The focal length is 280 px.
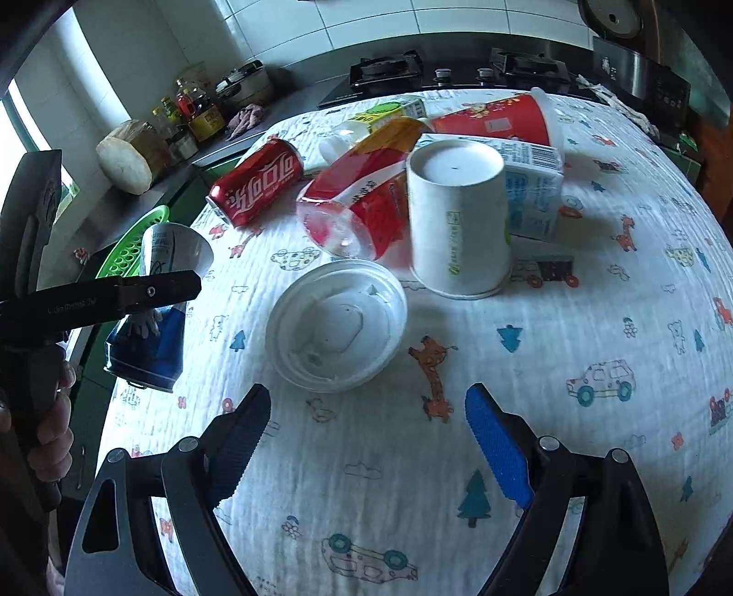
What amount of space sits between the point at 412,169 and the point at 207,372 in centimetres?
21.2

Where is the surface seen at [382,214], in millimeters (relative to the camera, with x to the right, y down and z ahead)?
(11, -64, 178)

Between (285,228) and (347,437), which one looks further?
(285,228)

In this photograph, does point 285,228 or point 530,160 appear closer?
point 530,160

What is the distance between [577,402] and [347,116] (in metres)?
0.534

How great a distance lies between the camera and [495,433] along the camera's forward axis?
0.271ft

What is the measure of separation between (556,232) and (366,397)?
192 mm

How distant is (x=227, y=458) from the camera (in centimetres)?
7.2

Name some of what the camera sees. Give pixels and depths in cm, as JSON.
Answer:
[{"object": "white lid", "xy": [336, 323], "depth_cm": 19.0}, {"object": "paper cup", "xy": [458, 220], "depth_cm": 13.0}]

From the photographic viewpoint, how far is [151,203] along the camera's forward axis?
60.1 centimetres

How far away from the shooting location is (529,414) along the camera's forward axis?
129 mm

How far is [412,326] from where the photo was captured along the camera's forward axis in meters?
0.178

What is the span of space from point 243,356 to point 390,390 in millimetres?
117

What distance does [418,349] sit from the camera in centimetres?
16.9

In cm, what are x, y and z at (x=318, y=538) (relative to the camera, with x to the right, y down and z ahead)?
(-2.7, 13.0, 12.2)

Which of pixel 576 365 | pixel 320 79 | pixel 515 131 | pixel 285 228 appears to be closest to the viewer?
pixel 576 365

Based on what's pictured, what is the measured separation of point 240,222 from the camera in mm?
280

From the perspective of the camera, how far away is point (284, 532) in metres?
0.127
